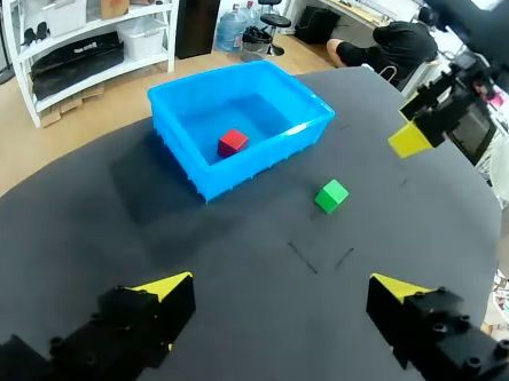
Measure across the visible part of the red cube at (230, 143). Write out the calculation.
True span ≈ 4.2 cm
Endpoints: (219, 155), (241, 133)
Span in pixels = √((241 - 219)² + (155 - 133)²) = 31 px
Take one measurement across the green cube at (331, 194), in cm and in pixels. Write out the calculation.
True span ≈ 4.1 cm
Endpoints: (320, 206), (341, 185)
Span in pixels = √((341 - 320)² + (206 - 185)²) = 30 px
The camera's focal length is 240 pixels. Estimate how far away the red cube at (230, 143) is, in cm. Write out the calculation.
Depth = focal length · true span / span in pixels = 240 · 4.2 / 31 = 32.5 cm
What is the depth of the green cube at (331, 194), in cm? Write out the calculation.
Depth = focal length · true span / span in pixels = 240 · 4.1 / 30 = 32.8 cm
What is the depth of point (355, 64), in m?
1.70
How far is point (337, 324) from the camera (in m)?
0.24
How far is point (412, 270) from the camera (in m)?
0.32
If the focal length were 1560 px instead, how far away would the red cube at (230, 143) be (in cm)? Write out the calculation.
Depth = focal length · true span / span in pixels = 1560 · 4.2 / 31 = 211.4 cm
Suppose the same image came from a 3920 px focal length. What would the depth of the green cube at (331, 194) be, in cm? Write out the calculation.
Depth = focal length · true span / span in pixels = 3920 · 4.1 / 30 = 535.7 cm
